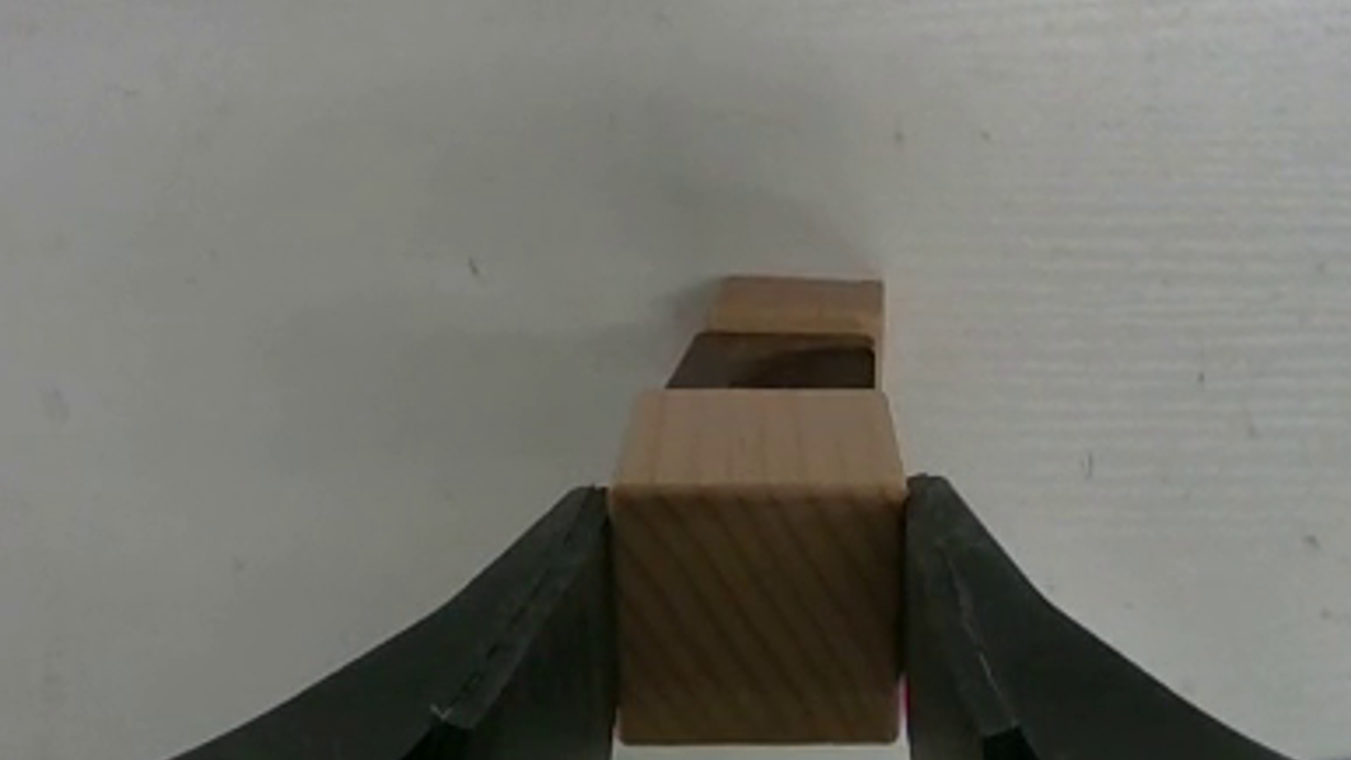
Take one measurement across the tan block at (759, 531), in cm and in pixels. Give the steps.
Real size ≈ 3.9 cm
Endpoints: (759, 390), (759, 740)
Size in pixels = 740 − 390 = 350 px
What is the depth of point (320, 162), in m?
0.25
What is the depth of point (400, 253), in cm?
25.7
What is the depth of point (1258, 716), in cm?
26.9
